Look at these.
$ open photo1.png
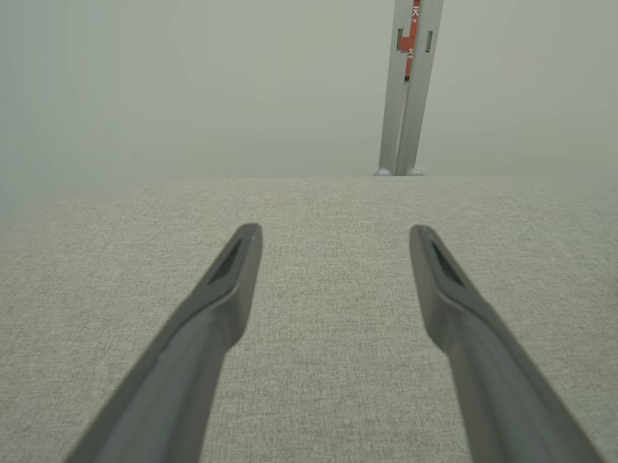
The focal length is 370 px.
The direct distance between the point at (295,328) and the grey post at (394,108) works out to 56.2 cm.
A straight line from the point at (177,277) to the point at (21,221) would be 22.4 cm long.
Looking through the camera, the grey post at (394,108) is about 68.4 cm away.
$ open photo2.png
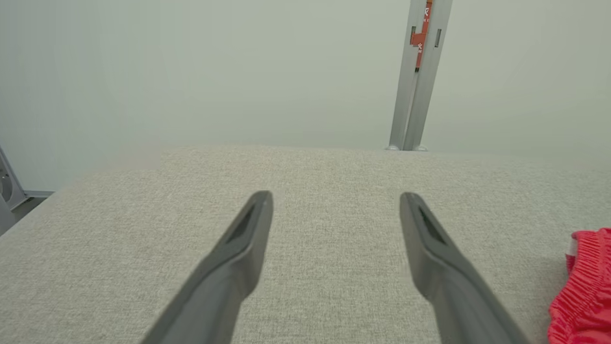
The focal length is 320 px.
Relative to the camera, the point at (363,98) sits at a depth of 70.8 cm.
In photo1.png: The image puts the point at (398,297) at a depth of 25.8 cm.
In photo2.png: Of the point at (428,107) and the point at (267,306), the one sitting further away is the point at (428,107).
